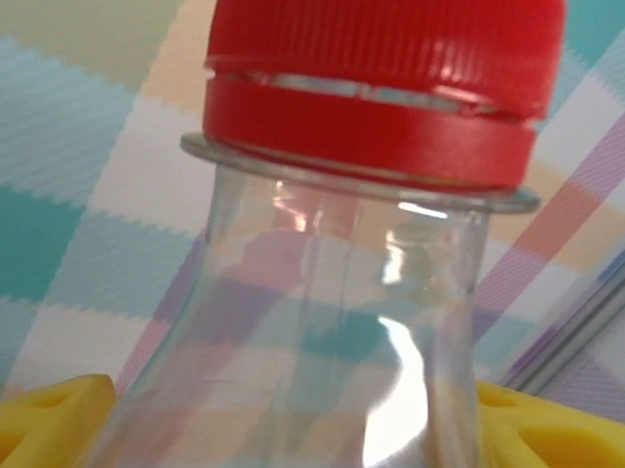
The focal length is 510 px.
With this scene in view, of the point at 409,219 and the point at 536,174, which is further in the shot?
the point at 536,174

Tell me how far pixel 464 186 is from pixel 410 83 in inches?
0.65

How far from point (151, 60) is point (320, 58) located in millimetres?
259

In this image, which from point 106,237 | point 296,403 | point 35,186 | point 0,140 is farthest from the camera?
point 106,237

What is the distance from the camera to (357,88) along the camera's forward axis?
2.57 inches

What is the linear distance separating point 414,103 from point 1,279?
350mm

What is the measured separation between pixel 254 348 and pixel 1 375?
39.3 centimetres

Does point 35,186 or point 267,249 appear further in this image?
point 35,186

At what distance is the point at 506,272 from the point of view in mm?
609

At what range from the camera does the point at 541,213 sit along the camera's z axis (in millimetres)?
568

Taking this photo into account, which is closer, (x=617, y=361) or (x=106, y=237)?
(x=106, y=237)

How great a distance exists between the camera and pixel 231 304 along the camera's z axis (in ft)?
0.245

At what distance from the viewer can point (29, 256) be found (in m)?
0.329

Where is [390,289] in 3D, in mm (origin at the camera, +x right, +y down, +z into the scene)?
(11, 8, 75)

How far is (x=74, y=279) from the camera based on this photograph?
356 mm

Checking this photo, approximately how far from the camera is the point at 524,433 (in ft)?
0.240

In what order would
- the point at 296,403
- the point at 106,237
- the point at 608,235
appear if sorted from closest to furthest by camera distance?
the point at 296,403 → the point at 106,237 → the point at 608,235

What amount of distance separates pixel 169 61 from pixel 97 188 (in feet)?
0.316

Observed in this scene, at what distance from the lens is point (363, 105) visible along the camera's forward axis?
6.6 cm

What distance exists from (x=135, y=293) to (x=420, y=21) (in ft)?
1.199

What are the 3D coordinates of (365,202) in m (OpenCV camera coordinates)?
(0.007, -0.004, 0.070)

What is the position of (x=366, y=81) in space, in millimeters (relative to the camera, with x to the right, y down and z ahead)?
(7, -19, 65)

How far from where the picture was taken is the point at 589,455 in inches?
2.93
